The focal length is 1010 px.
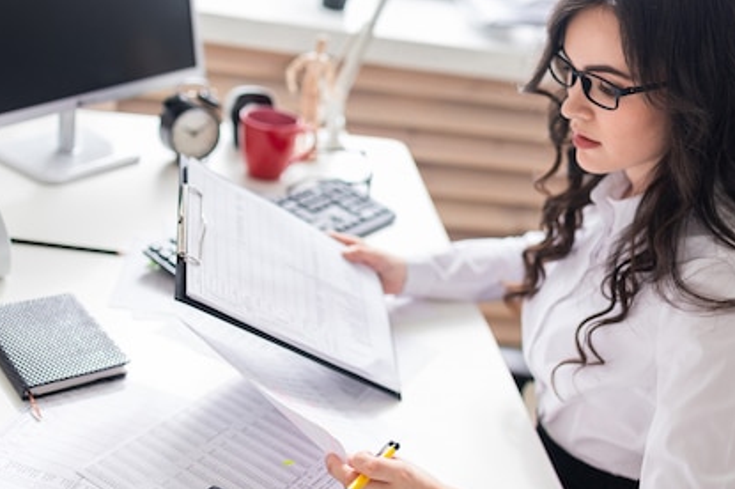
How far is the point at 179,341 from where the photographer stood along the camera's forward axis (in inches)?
48.2

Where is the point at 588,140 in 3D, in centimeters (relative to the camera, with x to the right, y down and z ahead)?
(26, -12, 116)

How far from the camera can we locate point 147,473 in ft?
3.31

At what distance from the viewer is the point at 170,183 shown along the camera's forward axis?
1609mm

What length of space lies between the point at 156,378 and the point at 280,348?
0.15m

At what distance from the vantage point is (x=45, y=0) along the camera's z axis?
1.44 metres

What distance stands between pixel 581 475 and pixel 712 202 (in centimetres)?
37

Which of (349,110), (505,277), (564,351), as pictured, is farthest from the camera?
(349,110)

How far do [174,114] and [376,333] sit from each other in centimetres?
57

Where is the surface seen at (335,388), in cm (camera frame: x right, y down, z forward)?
(-4, 17, 117)

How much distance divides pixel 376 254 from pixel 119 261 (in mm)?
346

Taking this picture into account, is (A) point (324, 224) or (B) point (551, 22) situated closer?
(B) point (551, 22)

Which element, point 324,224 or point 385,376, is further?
point 324,224

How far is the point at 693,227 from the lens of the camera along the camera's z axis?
1131mm

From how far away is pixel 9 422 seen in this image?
3.43ft

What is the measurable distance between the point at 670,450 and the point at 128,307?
67 cm

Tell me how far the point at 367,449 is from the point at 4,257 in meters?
0.54

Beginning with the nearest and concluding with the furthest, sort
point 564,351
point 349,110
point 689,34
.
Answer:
point 689,34, point 564,351, point 349,110

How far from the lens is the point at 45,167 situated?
5.13ft

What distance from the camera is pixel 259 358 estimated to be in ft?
3.75

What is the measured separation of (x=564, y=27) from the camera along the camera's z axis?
1.16 m

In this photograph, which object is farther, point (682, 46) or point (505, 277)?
point (505, 277)

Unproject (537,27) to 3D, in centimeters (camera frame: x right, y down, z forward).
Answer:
(39, -50, 231)
